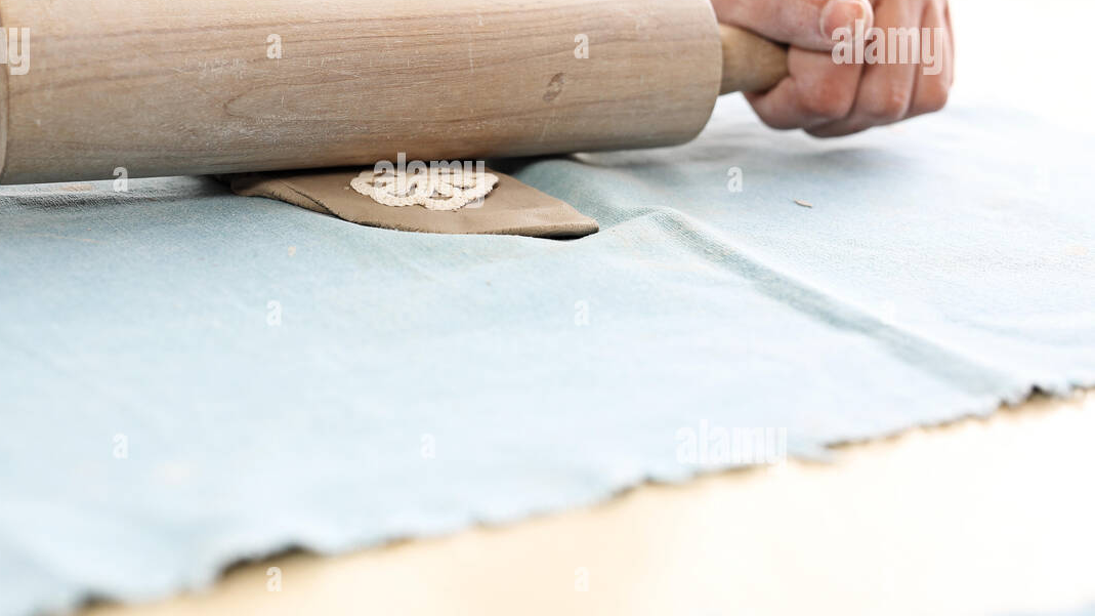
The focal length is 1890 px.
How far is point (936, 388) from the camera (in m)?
0.587
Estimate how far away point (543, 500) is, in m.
0.520
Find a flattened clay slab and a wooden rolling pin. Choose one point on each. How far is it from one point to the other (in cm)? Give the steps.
Flattened clay slab: pixel (366, 211), depth ≈ 69.0 cm
Wooden rolling pin: pixel (336, 70), depth ≈ 70.2 cm
Gap in the image plane ≈ 5.4 cm
Depth gap = 70.2 − 69.0 = 1.2 cm
Total distance = √(gap in the image plane² + depth gap²) = √(5.4² + 1.2²) = 5.5 cm
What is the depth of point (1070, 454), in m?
0.562
